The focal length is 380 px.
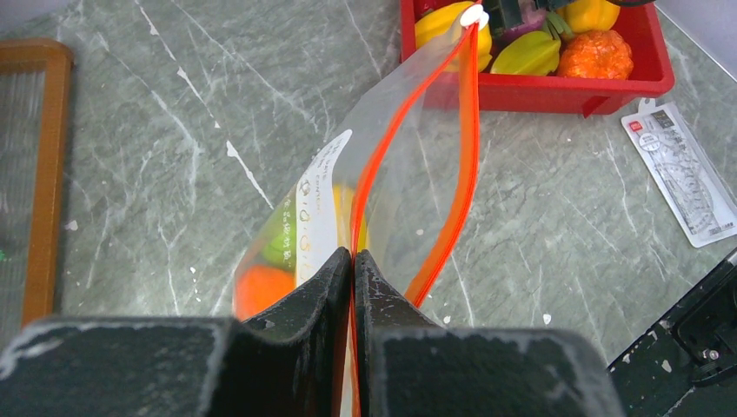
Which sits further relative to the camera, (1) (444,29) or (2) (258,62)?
(2) (258,62)

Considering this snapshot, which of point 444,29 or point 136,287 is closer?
point 136,287

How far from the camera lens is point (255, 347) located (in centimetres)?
4.0

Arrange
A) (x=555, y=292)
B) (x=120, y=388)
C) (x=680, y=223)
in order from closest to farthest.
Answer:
(x=120, y=388), (x=555, y=292), (x=680, y=223)

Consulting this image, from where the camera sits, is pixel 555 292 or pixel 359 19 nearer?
pixel 555 292

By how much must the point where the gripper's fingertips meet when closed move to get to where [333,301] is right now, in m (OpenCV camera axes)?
(-0.003, 0.006, -0.053)

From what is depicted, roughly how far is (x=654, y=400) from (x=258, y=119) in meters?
0.513

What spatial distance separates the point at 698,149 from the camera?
461 millimetres

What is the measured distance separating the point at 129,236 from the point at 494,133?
0.421m

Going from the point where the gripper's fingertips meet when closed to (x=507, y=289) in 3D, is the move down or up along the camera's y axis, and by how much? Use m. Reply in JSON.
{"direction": "down", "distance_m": 0.066}

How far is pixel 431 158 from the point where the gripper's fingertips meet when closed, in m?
0.306

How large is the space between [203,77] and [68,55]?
14.4cm

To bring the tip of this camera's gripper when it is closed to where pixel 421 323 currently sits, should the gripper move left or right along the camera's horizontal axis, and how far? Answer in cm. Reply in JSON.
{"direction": "right", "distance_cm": 1.7}

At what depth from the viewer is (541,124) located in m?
0.458

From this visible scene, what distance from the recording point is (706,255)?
0.423 meters

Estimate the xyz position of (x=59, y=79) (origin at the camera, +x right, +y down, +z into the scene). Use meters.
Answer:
(-0.336, -0.143, 0.404)

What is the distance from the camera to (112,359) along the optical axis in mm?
33

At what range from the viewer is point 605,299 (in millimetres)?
400

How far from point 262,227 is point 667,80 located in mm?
458

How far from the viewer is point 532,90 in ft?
1.272

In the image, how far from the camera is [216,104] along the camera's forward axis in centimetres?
43.5

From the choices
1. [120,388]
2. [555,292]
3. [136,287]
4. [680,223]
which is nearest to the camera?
[120,388]

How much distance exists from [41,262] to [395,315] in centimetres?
41.2

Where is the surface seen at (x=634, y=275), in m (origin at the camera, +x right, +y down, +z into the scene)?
(0.295, 0.072, 0.410)

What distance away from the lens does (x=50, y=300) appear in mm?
346

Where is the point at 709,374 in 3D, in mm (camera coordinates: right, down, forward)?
(346, 166, 376)
